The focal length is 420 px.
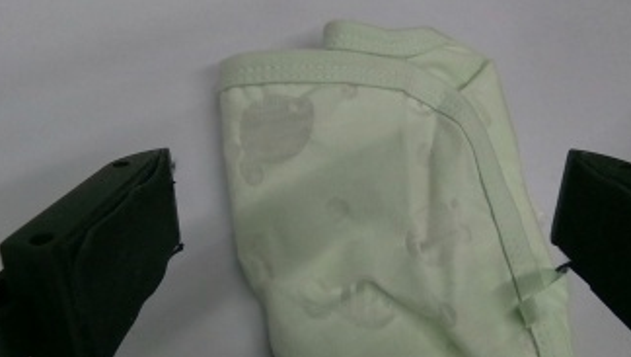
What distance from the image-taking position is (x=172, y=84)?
14.5 cm

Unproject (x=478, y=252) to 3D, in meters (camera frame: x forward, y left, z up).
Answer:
(0.148, -0.058, -0.026)

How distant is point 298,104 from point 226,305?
68 mm

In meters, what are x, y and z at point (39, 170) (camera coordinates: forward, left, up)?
(0.126, 0.079, 0.002)

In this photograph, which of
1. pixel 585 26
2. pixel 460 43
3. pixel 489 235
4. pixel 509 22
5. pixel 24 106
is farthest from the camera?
pixel 585 26

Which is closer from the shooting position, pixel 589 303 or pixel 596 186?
pixel 596 186

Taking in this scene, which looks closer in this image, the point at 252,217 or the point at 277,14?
the point at 252,217

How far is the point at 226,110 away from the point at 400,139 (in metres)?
0.061

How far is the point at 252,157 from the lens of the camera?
0.463 ft

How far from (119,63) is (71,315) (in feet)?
0.327

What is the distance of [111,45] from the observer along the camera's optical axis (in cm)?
14.1

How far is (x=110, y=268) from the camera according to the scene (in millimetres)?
72

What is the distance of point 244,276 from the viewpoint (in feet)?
0.454

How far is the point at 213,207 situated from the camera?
0.461 ft

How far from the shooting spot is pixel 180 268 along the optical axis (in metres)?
0.132

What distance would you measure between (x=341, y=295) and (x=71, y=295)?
9.0 cm

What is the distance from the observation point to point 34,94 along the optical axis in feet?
0.425

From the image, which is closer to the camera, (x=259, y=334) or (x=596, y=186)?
(x=596, y=186)

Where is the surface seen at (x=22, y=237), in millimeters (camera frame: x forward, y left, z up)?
(63, 42, -8)

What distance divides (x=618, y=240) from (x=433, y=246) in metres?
0.073

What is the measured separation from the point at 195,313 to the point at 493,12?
199 millimetres

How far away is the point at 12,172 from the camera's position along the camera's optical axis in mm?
123

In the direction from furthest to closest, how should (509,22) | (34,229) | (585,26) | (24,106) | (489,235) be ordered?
1. (585,26)
2. (509,22)
3. (489,235)
4. (24,106)
5. (34,229)
